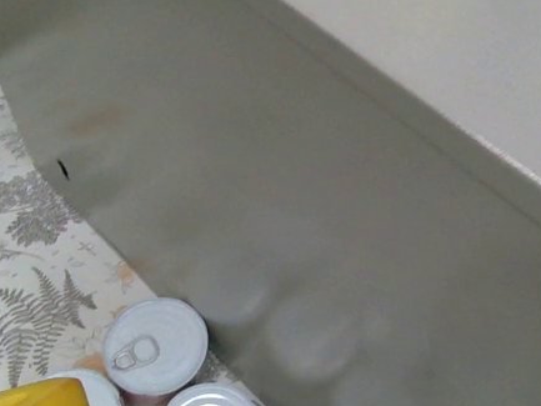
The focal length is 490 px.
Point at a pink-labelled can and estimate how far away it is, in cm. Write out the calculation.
Pixel: (158, 340)
Endpoints: (118, 386), (192, 309)
Size in the image = sqrt((192 - 118)^2 + (386 - 309)^2) = 107 px
Real size: about 7.4 cm
Distance = focal length * real size / size in the image = 490 * 7.4 / 107 = 33.9 cm
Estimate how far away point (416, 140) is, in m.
0.133
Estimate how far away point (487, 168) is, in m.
0.123
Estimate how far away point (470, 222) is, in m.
0.137
